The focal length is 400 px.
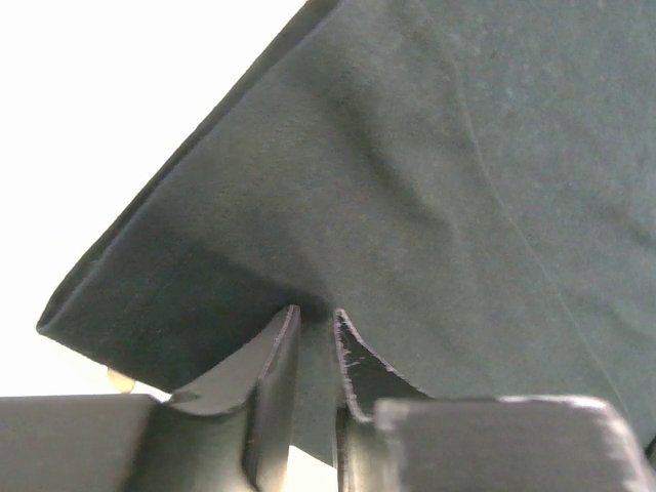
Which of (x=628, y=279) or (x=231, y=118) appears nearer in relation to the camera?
(x=231, y=118)

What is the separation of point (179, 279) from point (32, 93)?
64 millimetres

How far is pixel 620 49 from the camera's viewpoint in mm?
173

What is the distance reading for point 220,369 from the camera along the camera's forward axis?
0.088 meters

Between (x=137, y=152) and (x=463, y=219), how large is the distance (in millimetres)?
125

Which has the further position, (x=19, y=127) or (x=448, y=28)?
(x=448, y=28)

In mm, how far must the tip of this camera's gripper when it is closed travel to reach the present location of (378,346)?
41

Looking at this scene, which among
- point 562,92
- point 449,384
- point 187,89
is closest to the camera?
point 187,89

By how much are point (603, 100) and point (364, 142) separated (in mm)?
122

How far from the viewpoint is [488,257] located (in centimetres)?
18.2

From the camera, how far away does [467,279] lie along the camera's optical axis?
0.181 m

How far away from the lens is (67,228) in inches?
4.46

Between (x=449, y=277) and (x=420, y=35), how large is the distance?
0.097 m

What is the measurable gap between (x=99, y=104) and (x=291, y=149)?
5.6 cm

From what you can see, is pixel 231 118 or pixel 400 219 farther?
pixel 400 219

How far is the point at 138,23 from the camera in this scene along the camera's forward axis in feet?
0.344

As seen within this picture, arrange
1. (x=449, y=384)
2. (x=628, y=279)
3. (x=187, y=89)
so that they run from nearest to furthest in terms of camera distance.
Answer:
(x=187, y=89) → (x=449, y=384) → (x=628, y=279)

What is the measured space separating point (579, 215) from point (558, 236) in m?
0.015

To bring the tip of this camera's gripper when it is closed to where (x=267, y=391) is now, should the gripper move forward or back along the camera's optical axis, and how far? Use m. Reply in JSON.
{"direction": "back", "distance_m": 0.071}

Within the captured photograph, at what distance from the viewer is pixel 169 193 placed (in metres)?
0.121

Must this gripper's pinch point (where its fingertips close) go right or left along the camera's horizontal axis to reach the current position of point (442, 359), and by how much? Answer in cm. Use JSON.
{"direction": "right", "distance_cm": 6.0}

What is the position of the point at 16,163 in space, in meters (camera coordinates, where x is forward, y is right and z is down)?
(0.104, -0.084, -0.023)

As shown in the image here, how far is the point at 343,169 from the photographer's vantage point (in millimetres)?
142

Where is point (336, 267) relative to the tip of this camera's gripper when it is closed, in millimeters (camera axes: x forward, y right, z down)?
(5, 9, -18)

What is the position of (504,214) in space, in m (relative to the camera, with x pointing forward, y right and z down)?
(0.177, 0.076, -0.015)

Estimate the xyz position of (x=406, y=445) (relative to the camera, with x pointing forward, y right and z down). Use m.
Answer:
(0.031, 0.006, 0.015)

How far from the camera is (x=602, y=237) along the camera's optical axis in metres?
0.209
